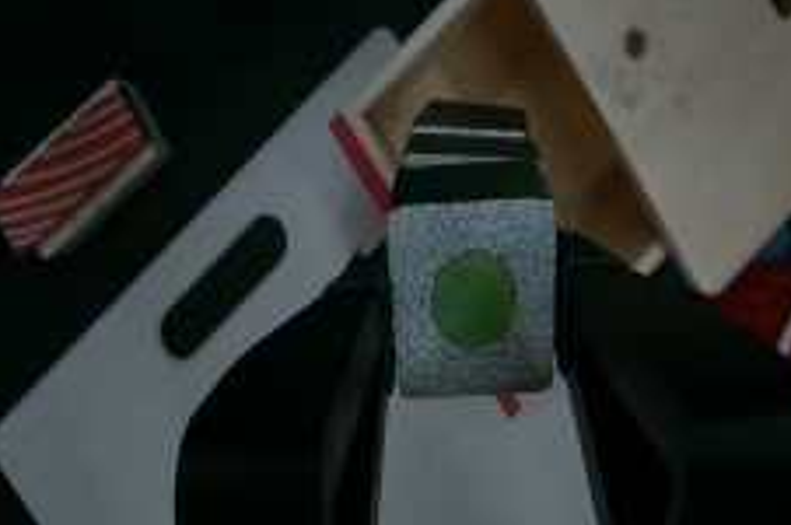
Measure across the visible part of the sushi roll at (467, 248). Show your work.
Physical size ≈ 3.5 cm
Edge pixels: (390, 248), (554, 248)
Size in the image = 554 - 390 = 164 px
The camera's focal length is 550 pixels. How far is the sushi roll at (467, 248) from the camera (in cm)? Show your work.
Distance from the camera = focal length * physical size / size in the image = 550 * 3.5 / 164 = 11.7 cm
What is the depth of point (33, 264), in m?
0.30
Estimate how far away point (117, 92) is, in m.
0.28
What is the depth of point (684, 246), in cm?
21.6
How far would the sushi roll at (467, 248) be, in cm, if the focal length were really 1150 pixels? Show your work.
Distance from the camera = focal length * physical size / size in the image = 1150 * 3.5 / 164 = 24.5 cm
